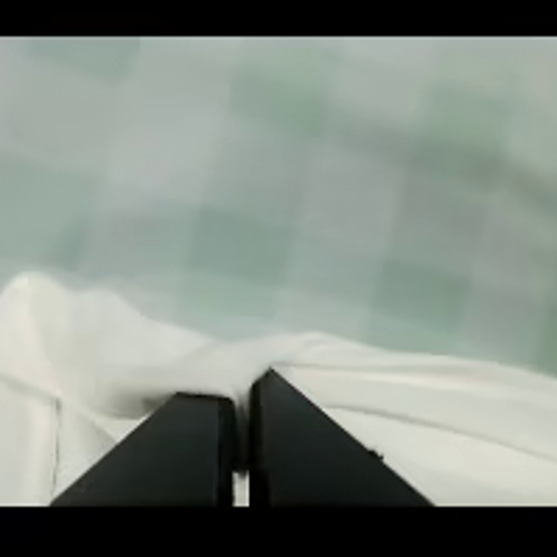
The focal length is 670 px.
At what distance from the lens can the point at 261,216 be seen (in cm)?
26.9

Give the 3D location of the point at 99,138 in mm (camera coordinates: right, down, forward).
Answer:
(-69, -54, 257)

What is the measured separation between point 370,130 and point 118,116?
0.101 meters

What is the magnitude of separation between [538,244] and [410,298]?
61 millimetres

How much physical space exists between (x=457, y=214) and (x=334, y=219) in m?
0.053

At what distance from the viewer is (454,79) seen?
0.924 ft

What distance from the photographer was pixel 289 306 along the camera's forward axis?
0.893 feet

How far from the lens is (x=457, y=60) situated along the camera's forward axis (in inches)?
11.09

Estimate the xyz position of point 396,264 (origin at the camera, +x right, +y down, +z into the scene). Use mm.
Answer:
(48, -6, 280)

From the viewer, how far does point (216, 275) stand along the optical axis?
26.7cm

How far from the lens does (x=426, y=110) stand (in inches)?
11.02

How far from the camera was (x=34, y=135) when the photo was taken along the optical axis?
25.3 cm

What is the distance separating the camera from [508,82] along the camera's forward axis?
28.6 cm

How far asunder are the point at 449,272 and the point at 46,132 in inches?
6.74

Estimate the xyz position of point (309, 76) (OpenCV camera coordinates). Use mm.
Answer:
(12, -81, 271)

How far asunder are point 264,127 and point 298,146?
16mm

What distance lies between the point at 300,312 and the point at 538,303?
10.4 centimetres

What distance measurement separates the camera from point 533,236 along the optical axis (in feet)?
0.949
